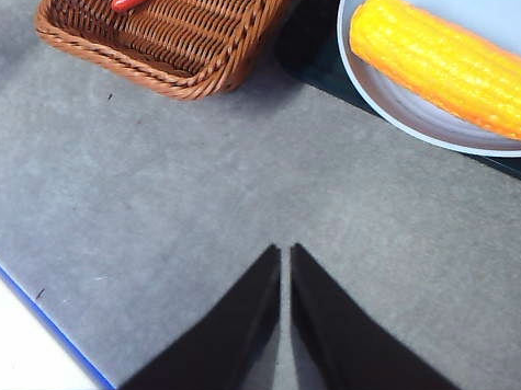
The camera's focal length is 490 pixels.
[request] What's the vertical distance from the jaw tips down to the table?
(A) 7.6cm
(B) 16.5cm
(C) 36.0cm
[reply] B
